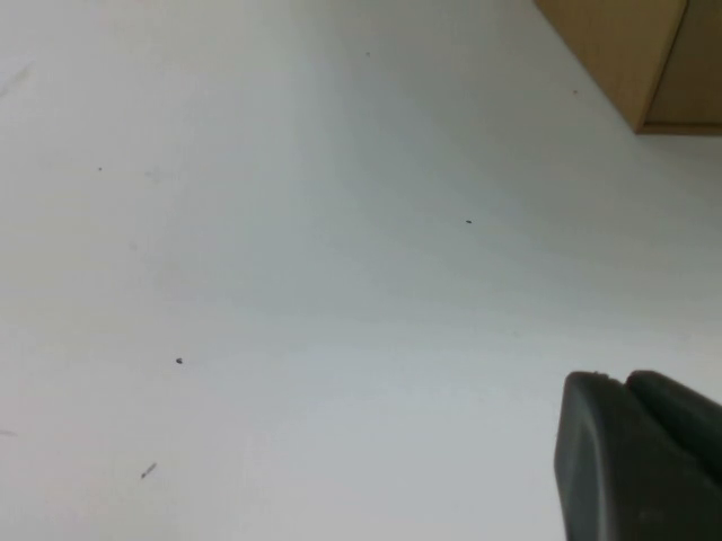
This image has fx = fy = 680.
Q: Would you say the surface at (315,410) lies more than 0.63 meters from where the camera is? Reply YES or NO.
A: NO
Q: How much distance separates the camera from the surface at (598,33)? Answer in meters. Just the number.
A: 0.476
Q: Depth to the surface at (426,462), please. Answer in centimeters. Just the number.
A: 25.3
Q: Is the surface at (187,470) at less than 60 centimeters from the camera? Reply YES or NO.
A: YES
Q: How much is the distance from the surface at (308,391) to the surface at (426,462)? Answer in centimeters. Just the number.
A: 5.7
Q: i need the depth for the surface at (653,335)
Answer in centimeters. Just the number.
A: 30.0
